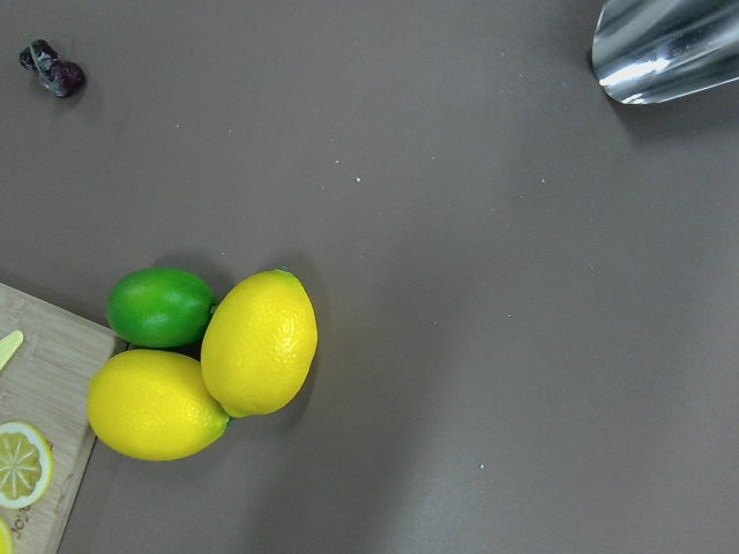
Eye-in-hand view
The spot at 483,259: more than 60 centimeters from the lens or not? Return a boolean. false
